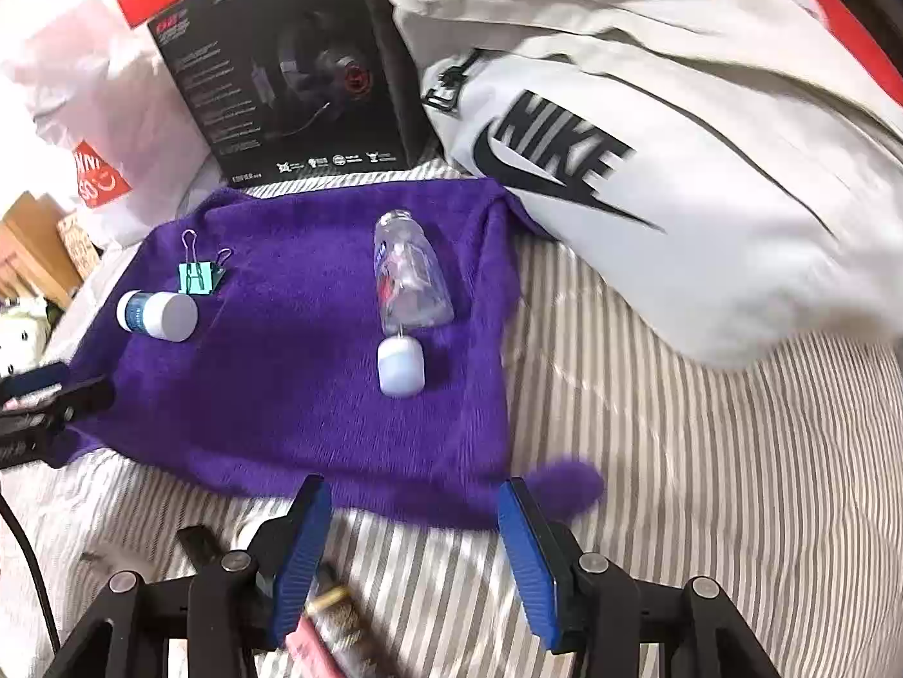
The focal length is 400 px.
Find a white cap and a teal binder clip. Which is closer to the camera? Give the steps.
White cap: at (399, 366), depth ≈ 19.2 cm
Teal binder clip: at (200, 277), depth ≈ 27.5 cm
Comparison: 19.2 < 27.5
Closer: white cap
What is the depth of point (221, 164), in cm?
34.2
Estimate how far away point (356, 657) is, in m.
0.141
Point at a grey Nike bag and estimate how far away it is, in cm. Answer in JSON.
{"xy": [664, 159], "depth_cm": 12.7}
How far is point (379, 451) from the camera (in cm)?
19.2
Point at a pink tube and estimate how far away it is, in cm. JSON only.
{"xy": [326, 675], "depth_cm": 13.6}
